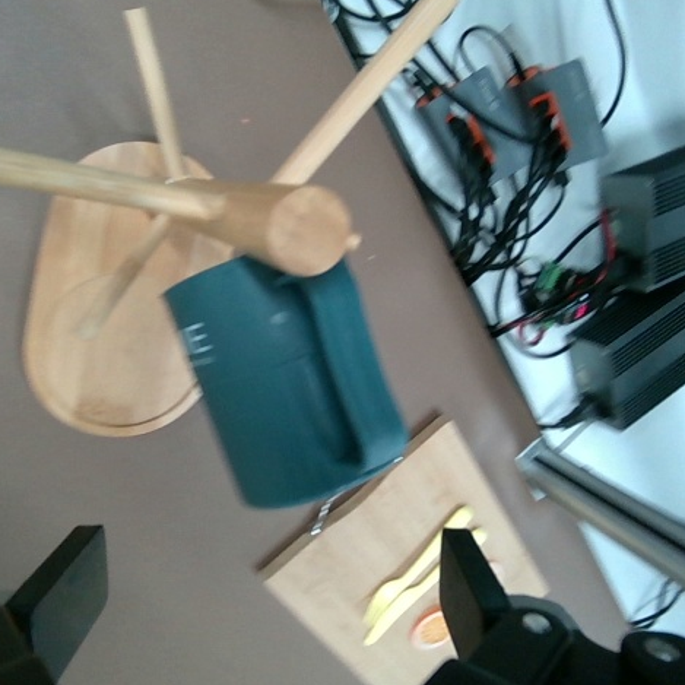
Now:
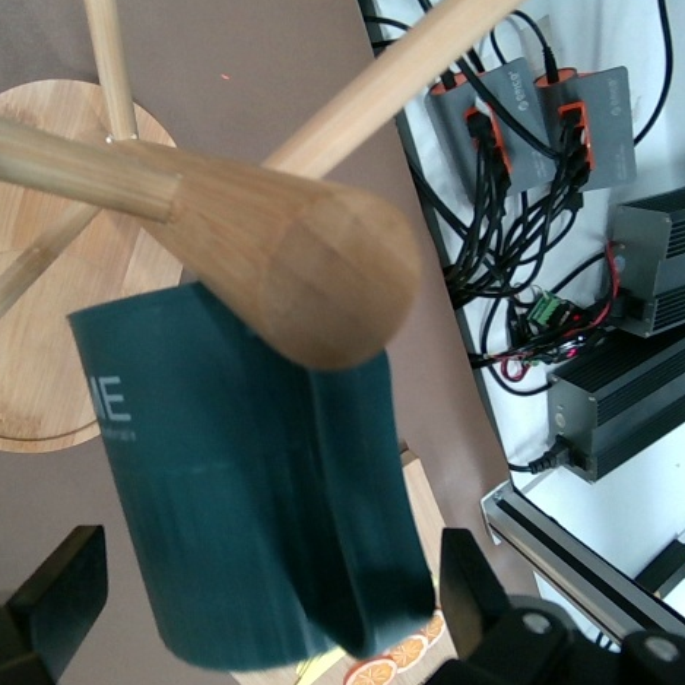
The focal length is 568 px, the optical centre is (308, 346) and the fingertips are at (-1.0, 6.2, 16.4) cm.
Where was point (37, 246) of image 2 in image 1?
[129, 261]
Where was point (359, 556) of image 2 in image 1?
[357, 404]
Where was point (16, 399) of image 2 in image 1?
[111, 394]
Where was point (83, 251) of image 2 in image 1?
[153, 271]
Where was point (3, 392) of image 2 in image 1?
[101, 389]
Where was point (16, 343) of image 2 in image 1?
[109, 349]
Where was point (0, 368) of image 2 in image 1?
[98, 370]
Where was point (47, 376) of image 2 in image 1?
[133, 373]
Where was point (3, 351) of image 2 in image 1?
[100, 356]
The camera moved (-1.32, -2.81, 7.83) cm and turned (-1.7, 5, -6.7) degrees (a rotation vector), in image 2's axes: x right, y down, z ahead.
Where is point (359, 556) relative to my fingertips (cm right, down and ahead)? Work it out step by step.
Same point in image 1: (357, 404)
Lens distortion: small
Without the rotation = (357, 404) rotated by (1.7, -5, 6.7) degrees = (301, 389)
Parallax in y = 389 - 556 = -167 px
Pixels from centre = 389 - 346 = 43 px
Depth = (focal length · move down - pixels from centre · move ahead) / parallax = (568 · (-2.81) - 43 · 7.83) / (-167) = (-1596.08 - 336.69) / (-167) = -1932.77 / (-167) = 11.6 cm
Right of the camera = (x - centre x) · depth / focal length = (359 - 308) · 11.6 / 568 = 1.0 cm
Down from the camera = (y - centre y) · depth / focal length = (556 - 346) · 11.6 / 568 = 4.3 cm
From the fingertips = (right, down, depth) - fingertips = (1.0, 4.3, 11.6) - (-1.0, 6.2, 16.4) = (2.0, -1.9, -4.8) cm
Between the fingers? no
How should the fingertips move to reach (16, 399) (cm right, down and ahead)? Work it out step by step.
Same point in image 1: (111, 394)
Lens distortion: small
Without the rotation = (111, 394) rotated by (1.7, -5, 6.7) degrees = (51, 351)
Parallax in y = 351 - 399 = -48 px
Pixels from centre = 351 - 346 = 5 px
Depth = (focal length · move down - pixels from centre · move ahead) / parallax = (568 · (-2.81) - 5 · 7.83) / (-48) = (-1596.08 - 39.15) / (-48) = -1635.23 / (-48) = 34.1 cm
Right of the camera = (x - centre x) · depth / focal length = (16 - 308) · 34.1 / 568 = -17.5 cm
Down from the camera = (y - centre y) · depth / focal length = (399 - 346) · 34.1 / 568 = 3.2 cm
From the fingertips = (right, down, depth) - fingertips = (-17.5, 3.2, 34.1) - (-1.0, 6.2, 16.4) = (-16.5, -3.0, 17.7) cm
Between the fingers? no
